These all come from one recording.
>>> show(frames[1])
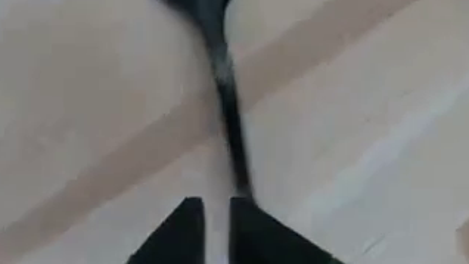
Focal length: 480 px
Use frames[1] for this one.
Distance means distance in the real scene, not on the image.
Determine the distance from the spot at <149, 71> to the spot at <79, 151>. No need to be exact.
3 centimetres.
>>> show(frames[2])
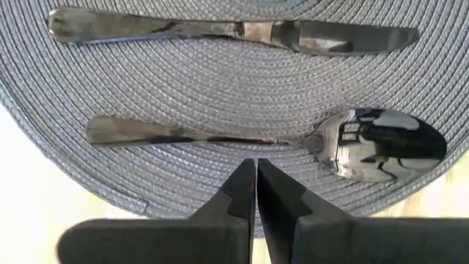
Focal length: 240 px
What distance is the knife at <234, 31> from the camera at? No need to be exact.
14 centimetres.
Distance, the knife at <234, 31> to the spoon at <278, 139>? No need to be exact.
7 centimetres.
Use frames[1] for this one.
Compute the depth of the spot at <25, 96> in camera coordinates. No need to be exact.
12 centimetres.
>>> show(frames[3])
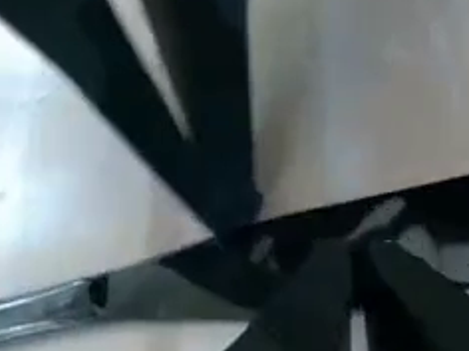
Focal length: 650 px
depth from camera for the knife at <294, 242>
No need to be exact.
13 centimetres.
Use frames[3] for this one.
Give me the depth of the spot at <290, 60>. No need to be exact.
14 centimetres.
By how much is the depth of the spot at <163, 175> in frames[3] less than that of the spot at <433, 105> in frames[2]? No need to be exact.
2 centimetres.
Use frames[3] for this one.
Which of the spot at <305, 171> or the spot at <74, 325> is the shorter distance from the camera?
The spot at <305, 171>.
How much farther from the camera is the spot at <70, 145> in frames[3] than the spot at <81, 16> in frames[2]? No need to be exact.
4 centimetres.
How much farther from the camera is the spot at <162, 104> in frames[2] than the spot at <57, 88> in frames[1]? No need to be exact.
2 centimetres.
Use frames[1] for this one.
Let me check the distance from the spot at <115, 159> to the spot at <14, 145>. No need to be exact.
3 centimetres.
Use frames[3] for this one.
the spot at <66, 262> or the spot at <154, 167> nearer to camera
The spot at <154, 167>.
